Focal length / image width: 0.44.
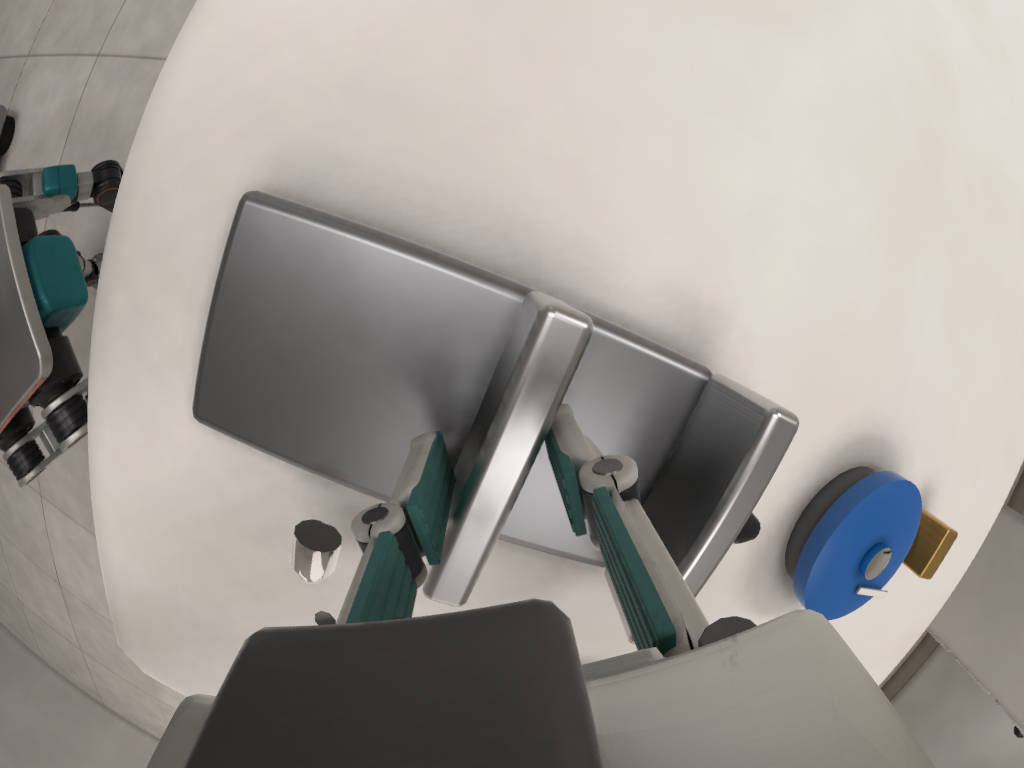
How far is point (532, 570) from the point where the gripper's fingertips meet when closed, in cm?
12.8

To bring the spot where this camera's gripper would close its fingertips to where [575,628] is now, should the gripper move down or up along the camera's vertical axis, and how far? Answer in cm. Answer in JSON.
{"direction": "down", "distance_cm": 14.0}

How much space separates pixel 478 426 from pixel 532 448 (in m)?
0.037

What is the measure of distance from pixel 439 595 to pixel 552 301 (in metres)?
0.123

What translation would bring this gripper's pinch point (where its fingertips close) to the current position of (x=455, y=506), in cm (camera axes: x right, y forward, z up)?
(-1.5, -0.7, -1.5)

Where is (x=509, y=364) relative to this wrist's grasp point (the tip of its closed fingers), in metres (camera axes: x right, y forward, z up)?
(0.005, -0.008, 0.038)

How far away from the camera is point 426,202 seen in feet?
0.671

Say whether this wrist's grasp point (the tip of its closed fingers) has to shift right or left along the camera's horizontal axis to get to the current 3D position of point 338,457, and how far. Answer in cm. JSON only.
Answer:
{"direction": "left", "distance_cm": 8.1}

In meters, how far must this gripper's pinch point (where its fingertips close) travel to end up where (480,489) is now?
0.016

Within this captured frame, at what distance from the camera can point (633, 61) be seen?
0.188 m

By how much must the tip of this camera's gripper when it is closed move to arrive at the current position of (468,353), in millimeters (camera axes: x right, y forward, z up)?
(-14, 34, 45)

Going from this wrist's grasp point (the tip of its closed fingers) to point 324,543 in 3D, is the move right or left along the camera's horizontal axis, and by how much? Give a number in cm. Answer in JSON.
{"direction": "left", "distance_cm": 8.1}

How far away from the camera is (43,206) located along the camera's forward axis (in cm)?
41.8

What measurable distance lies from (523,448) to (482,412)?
1.57 inches

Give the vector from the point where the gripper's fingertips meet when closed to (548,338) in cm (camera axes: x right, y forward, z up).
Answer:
(1.7, -2.7, 4.5)

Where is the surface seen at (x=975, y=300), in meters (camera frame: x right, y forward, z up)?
(0.399, 0.236, 0.072)

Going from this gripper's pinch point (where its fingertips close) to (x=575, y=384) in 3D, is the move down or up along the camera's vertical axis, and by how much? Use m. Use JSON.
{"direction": "up", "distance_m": 0.031}

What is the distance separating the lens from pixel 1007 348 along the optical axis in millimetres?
252

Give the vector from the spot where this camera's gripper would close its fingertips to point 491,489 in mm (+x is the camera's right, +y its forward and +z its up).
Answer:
(-1, -14, -6)

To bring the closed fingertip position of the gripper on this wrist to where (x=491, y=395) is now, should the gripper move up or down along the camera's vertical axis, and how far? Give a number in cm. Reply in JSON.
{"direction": "up", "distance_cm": 2.6}
